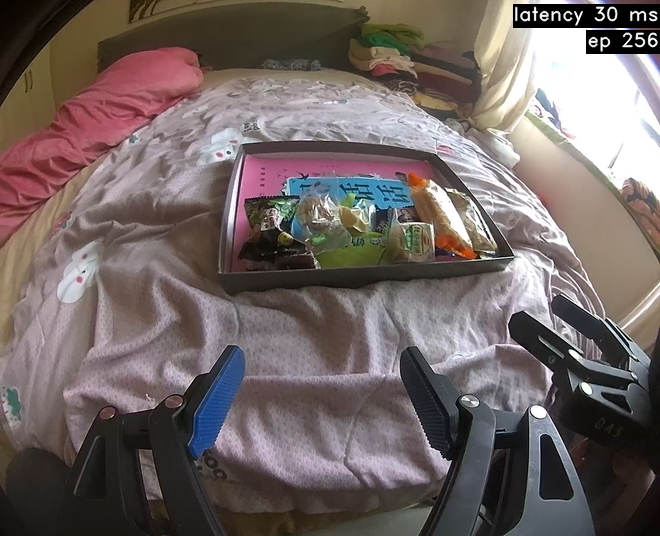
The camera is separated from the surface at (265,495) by 120 millimetres.
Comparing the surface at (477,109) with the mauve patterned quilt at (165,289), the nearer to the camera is the mauve patterned quilt at (165,289).
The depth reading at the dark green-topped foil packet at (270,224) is 184 millimetres.
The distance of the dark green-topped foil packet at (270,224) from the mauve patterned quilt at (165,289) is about 96 millimetres.
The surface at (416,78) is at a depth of 1201 millimetres.
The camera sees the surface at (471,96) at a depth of 1239 millimetres.
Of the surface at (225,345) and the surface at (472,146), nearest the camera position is the surface at (225,345).
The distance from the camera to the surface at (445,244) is 206 millimetres.
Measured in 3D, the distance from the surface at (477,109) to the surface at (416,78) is 474 millimetres.
